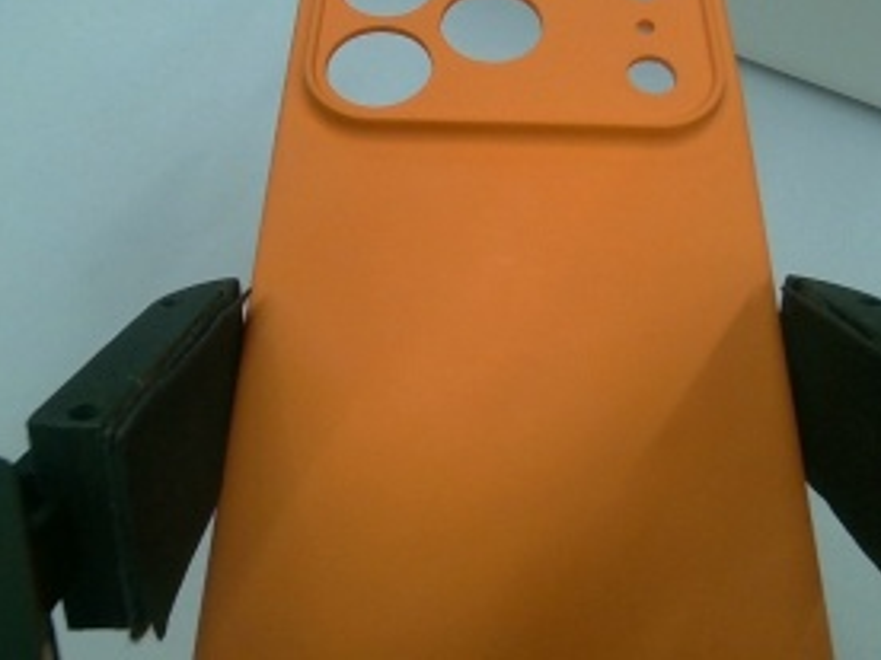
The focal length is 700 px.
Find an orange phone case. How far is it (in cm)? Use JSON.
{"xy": [515, 483], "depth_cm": 7.9}
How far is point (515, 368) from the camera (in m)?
0.084
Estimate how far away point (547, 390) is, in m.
0.083
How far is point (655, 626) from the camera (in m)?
0.072
